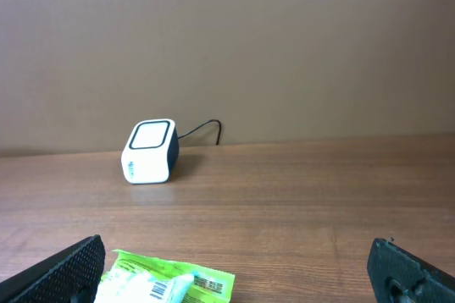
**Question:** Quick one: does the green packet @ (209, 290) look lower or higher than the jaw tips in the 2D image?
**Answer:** lower

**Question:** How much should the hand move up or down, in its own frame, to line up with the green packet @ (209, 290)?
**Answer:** down: 0.163 m

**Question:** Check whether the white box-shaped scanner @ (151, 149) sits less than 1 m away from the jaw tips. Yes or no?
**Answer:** yes

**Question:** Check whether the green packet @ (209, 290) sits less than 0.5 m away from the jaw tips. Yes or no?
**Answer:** yes

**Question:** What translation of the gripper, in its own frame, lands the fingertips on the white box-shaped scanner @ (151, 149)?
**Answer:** left: 0.159 m, down: 0.137 m, forward: 0.385 m

